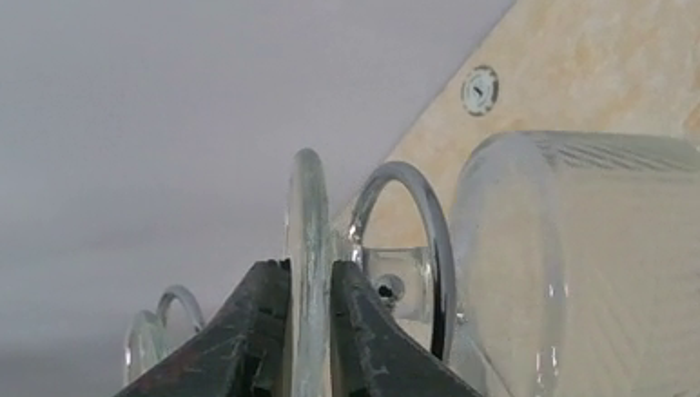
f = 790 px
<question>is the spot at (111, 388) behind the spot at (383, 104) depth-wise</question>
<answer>yep</answer>
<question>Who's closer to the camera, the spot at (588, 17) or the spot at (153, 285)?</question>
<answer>spot at (588, 17)</answer>
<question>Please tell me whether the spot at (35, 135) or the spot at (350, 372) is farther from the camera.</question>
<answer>spot at (35, 135)</answer>
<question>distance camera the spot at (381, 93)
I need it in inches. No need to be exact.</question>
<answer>26</answer>
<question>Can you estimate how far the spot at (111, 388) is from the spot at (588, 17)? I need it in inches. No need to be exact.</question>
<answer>30</answer>
